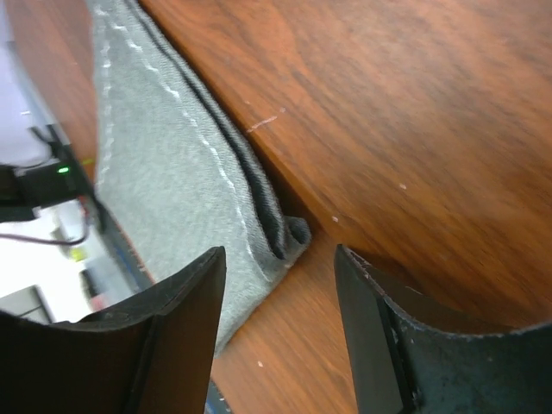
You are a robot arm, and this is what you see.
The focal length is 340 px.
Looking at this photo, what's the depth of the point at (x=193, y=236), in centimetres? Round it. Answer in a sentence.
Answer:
The distance between the lens and the point at (x=193, y=236) is 26 centimetres.
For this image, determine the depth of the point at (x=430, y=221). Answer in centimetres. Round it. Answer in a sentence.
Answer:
The z-distance from the camera to the point at (x=430, y=221) is 11 centimetres.
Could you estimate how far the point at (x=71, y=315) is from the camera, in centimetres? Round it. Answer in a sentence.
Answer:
The distance between the lens and the point at (x=71, y=315) is 234 centimetres.
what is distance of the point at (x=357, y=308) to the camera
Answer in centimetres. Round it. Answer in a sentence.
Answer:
The distance between the lens and the point at (x=357, y=308) is 11 centimetres.
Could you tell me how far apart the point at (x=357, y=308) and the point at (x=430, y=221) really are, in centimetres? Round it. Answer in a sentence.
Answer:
The direct distance between the point at (x=357, y=308) and the point at (x=430, y=221) works out to 4 centimetres.
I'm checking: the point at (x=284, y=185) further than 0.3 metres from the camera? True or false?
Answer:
False.
